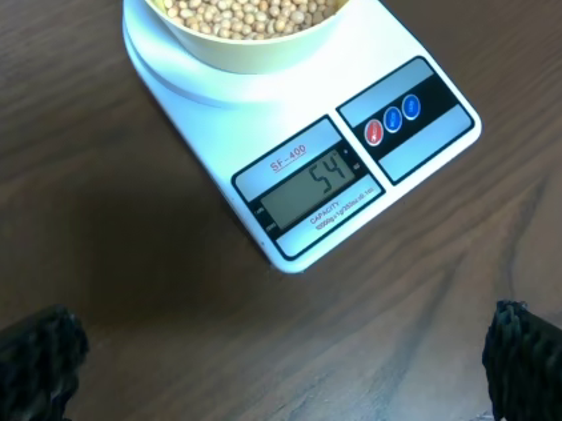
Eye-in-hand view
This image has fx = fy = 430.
Q1. Relative to the gripper's current aim, how far over and up or down is the bowl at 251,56? [cm] A rough figure will do. Digits only. Use signs: + is left and up.
A1. [+2, +3]

Q2. Going 6 cm along the direction the fingers point: short of the scale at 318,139 still? (Y/N)
A2. Y.

Q3. remaining end effector advance to the display at 316,183? [cm] A rough figure will do. Digits only.
A3. 14

Q4. Estimate the camera's range to the bowl. [cm] A rough figure will do. Digits only.
A4. 21

Q5. How should I move, left or right, to get my gripper in line with the display at 316,183?
A5. right

Q6. does the gripper's pointing line pass within 1 cm of the scale
(Y/N)
A6. N.

